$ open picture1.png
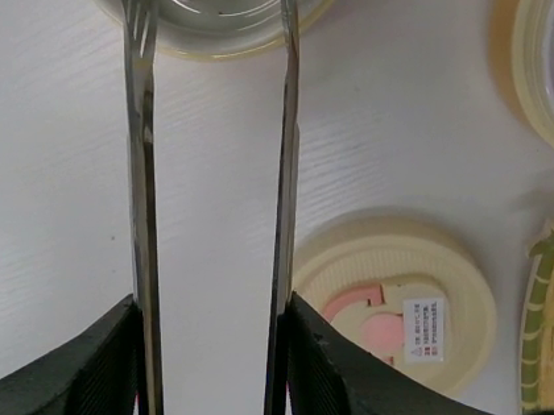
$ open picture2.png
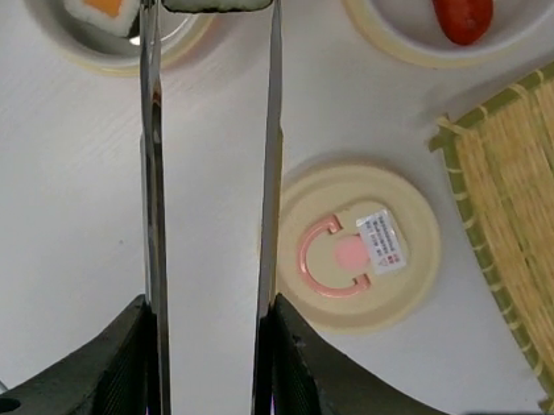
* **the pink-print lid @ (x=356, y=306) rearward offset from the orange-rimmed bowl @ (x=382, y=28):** 0.082 m
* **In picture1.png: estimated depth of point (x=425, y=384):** 0.293 m
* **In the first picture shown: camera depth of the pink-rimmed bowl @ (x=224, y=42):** 0.192 m
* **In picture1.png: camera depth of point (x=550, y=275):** 0.259 m
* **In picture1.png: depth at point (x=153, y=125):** 0.257 m
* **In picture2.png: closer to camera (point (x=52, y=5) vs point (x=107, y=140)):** point (x=52, y=5)
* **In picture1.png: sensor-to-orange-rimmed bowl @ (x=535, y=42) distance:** 0.192 m
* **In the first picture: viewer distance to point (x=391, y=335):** 0.276 m
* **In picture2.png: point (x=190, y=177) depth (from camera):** 0.341 m
